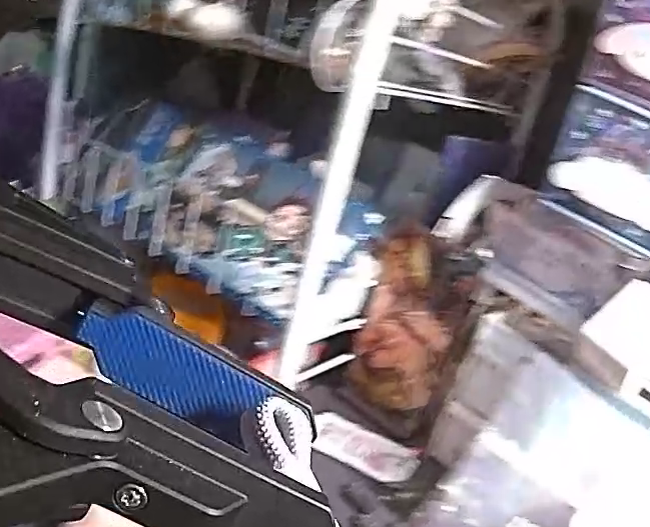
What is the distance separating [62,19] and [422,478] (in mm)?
510

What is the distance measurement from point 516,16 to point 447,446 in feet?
1.123

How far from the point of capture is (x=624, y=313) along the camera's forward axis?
32.8cm

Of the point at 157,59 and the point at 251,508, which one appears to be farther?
the point at 157,59

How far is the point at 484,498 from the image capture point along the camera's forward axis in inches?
12.68

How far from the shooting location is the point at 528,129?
52.0 cm

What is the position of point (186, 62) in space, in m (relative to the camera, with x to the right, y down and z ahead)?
(-0.137, -0.211, 0.599)

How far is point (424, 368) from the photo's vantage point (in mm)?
443

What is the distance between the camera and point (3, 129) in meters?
0.628

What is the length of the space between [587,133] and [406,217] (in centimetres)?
14.3

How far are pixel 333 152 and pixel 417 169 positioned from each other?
0.859 feet

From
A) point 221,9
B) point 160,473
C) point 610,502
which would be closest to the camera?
point 160,473

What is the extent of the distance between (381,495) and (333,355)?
0.125 m

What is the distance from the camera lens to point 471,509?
0.322 meters

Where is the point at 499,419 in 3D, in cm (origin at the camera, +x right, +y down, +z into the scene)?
(10.0, 8.7, 33.6)

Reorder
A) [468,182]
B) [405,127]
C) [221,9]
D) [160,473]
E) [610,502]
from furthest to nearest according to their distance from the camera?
1. [405,127]
2. [468,182]
3. [221,9]
4. [610,502]
5. [160,473]

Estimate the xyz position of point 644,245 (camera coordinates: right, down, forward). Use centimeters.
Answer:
(19.9, -2.1, 35.6)

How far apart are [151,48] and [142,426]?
1.920ft

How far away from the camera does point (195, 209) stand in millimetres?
481

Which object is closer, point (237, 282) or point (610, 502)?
point (610, 502)

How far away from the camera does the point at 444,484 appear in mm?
353

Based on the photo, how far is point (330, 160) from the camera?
35.2 centimetres

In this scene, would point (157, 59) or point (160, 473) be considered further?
point (157, 59)
